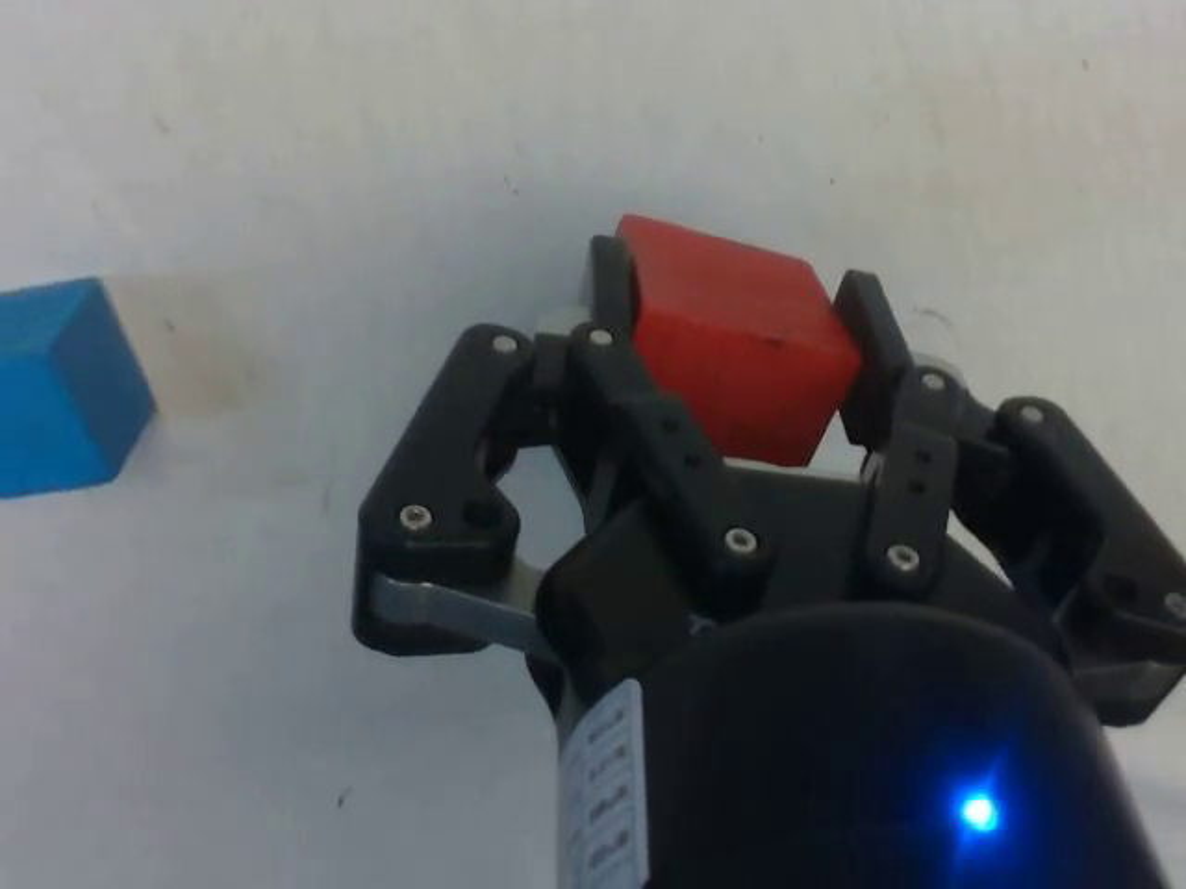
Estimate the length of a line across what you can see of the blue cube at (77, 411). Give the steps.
Actual size ≈ 6.7 cm
Edge pixels: (77, 280), (77, 488)
Size in pixels = 488 - 280 = 208 px
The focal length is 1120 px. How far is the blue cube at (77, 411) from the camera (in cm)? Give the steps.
Depth = focal length · actual size / size in pixels = 1120 · 6.7 / 208 = 36.1 cm
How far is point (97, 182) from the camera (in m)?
0.352
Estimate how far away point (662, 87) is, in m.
0.340
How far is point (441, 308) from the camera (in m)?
0.379
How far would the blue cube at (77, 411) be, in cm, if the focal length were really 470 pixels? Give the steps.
Depth = focal length · actual size / size in pixels = 470 · 6.7 / 208 = 15.1 cm
